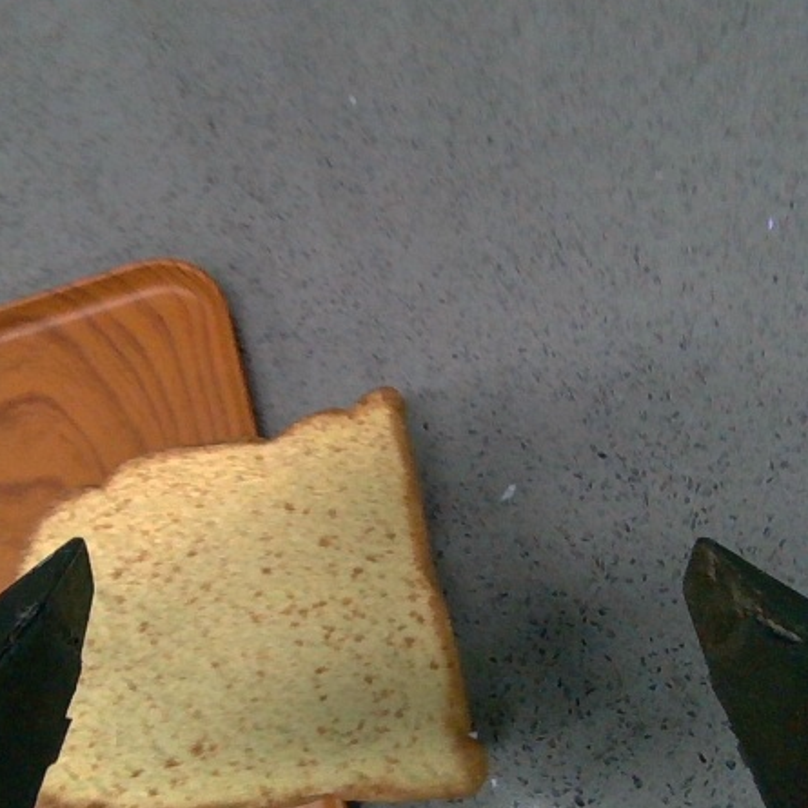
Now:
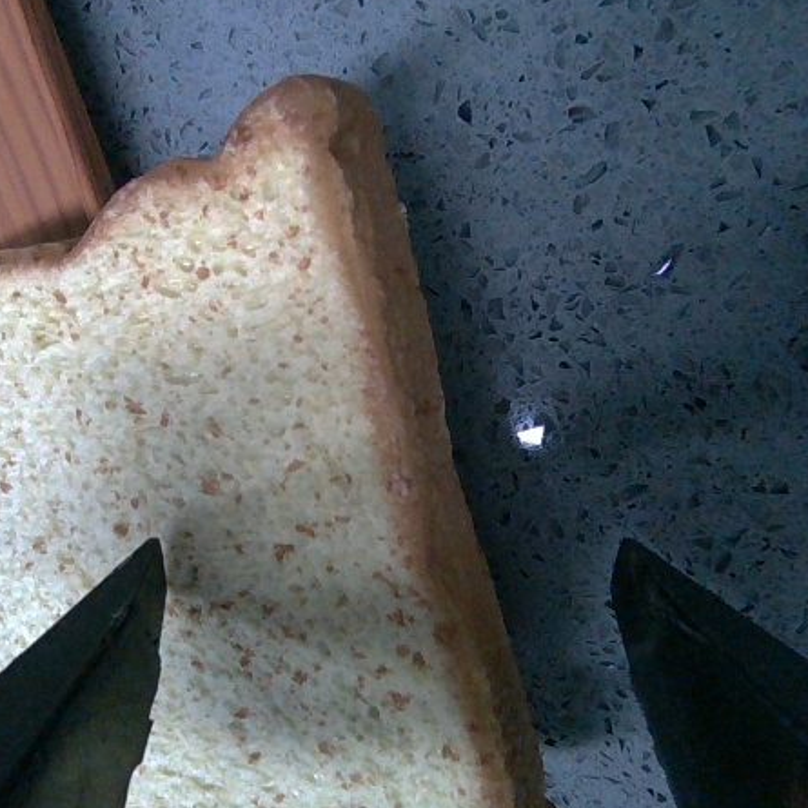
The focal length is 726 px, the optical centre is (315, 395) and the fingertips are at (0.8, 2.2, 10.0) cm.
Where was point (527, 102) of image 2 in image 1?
[451, 425]
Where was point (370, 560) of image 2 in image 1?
[400, 570]
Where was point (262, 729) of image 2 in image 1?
[331, 677]
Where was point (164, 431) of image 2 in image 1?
[304, 517]
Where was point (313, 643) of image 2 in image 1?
[367, 618]
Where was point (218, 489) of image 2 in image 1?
[329, 543]
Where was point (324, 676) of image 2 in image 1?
[371, 635]
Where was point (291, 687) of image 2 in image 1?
[353, 646]
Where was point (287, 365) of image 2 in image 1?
[371, 486]
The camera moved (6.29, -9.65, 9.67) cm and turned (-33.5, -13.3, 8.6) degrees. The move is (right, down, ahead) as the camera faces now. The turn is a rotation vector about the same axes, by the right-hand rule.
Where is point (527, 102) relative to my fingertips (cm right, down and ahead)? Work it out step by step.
In image 1: (451, 425)
Lens distortion: small
Without the rotation = (451, 425) rotated by (33.5, 13.3, -8.6) degrees = (652, -107)
Shift in y = -107 - 102 = -209 px
Pixels from centre = -107 - 395 = -502 px
Depth = (focal length * move down - pixels from centre * move ahead) / shift = (726 * (-9.65) - (-502) * 9.67) / (-209) = (-7005.9 - (-4854.34)) / (-209) = -2151.56 / (-209) = 10.3 cm
Right of the camera = (x - centre x) * depth / focal length = (527 - 315) * 10.3 / 726 = 3.0 cm
Down from the camera = (y - centre y) * depth / focal length = (102 - 395) * 10.3 / 726 = -4.2 cm
From the fingertips = (right, down, depth) - fingertips = (3.0, -4.2, 10.3) - (0.8, 2.2, 10.0) = (2.2, -6.4, 0.3) cm
Would closing now pinch that exact spot? no
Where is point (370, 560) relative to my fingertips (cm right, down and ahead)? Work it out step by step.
In image 1: (400, 570)
Lens distortion: small
Without the rotation = (400, 570) rotated by (33.5, 13.3, -8.6) degrees = (584, 97)
Shift in y = 97 - 560 = -463 px
Pixels from centre = 97 - 395 = -298 px
Depth = (focal length * move down - pixels from centre * move ahead) / shift = (726 * (-9.65) - (-298) * 9.67) / (-463) = (-7005.9 - (-2881.66)) / (-463) = -4124.24 / (-463) = 8.9 cm
Right of the camera = (x - centre x) * depth / focal length = (370 - 315) * 8.9 / 726 = 0.7 cm
Down from the camera = (y - centre y) * depth / focal length = (560 - 395) * 8.9 / 726 = 2.0 cm
From the fingertips = (right, down, depth) - fingertips = (0.7, 2.0, 8.9) - (0.8, 2.2, 10.0) = (-0.1, -0.2, -1.1) cm
Would closing now pinch that exact spot? yes
